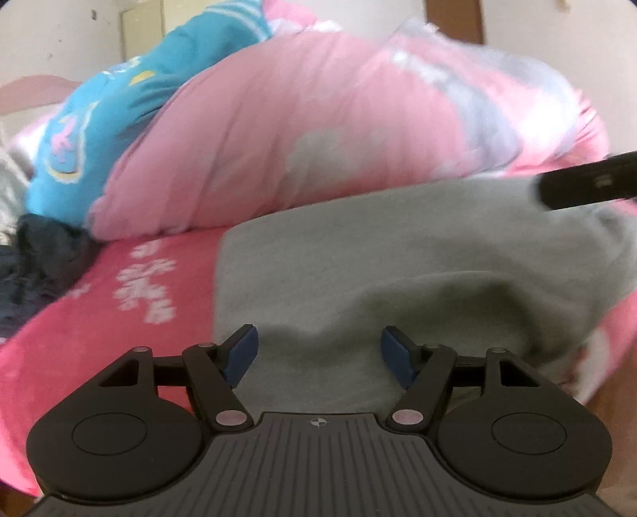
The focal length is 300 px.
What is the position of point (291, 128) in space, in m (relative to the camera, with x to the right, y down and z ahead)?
(-0.031, -0.149, 0.308)

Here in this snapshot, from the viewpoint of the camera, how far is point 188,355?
8.7 cm

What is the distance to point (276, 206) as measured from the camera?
34.0 cm

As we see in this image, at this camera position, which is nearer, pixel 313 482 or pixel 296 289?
pixel 313 482

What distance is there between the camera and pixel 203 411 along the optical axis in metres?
0.06

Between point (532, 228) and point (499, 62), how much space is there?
1.858 feet

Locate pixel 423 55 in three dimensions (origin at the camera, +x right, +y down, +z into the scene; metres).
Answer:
(0.207, -0.409, 0.459)

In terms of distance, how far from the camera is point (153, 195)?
291 millimetres

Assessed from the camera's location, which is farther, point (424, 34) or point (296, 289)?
point (424, 34)

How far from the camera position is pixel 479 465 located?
43 mm

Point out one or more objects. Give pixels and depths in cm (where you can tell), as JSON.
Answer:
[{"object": "black bar", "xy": [589, 183]}, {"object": "red blanket", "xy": [100, 318], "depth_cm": 21.5}, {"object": "grey fleece garment", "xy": [398, 255], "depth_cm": 23.5}]

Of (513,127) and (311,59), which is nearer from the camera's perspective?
(311,59)

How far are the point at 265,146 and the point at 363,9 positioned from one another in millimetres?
2620

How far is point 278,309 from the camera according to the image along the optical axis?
188 mm

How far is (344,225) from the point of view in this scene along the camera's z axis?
0.26 metres

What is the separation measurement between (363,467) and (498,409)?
0.04 metres

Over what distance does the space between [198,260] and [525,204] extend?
363 mm

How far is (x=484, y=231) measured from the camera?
0.804ft
